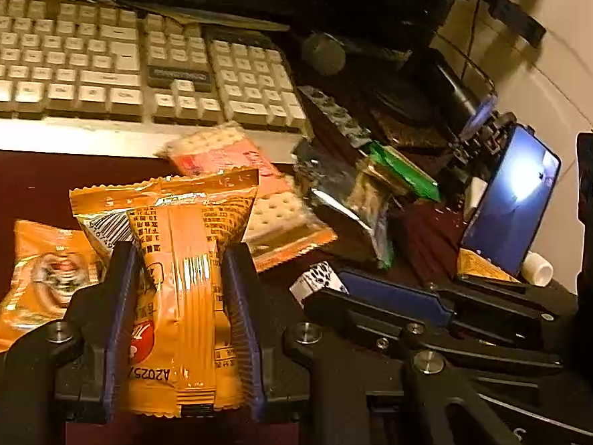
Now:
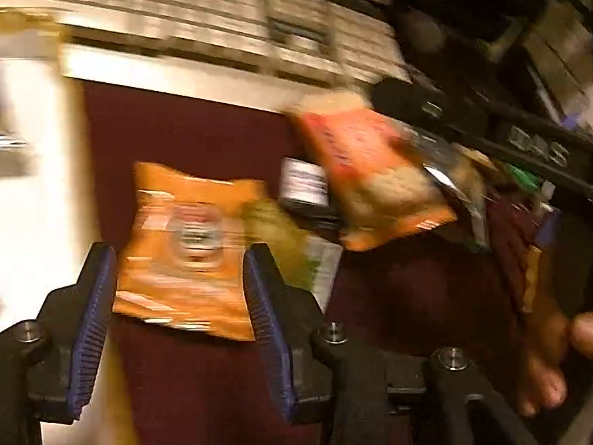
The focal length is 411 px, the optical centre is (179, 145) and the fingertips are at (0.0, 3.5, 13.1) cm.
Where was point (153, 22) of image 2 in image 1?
[32, 86]
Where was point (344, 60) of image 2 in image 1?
[226, 96]
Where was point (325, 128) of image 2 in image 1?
[194, 167]
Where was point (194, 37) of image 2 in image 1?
[71, 96]
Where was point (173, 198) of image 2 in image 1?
[45, 250]
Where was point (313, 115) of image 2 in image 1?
[183, 156]
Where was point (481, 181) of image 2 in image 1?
[378, 194]
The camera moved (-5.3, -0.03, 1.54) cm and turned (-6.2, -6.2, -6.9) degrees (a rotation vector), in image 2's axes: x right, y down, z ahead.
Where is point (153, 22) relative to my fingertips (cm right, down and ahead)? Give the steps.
Match in image 1: (32, 86)
Lens distortion: too large to triangulate
Depth by eye: about 27.9 cm
Right of the camera: about -1.8 cm
Down from the camera: about -8.7 cm
From the fingertips = (right, down, depth) - fingertips = (-1.8, -8.7, 27.9) - (0.0, 3.5, 13.1) = (-1.8, -12.2, 14.8) cm
Between the fingers? no
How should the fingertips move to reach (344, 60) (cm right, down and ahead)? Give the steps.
Match in image 1: (226, 96)
Lens distortion: too large to triangulate
Depth by eye: about 31.8 cm
Right of the camera: about 13.8 cm
Down from the camera: about -7.1 cm
From the fingertips = (right, down, depth) - fingertips = (13.8, -7.1, 31.8) - (0.0, 3.5, 13.1) = (13.8, -10.6, 18.7) cm
Between the fingers? no
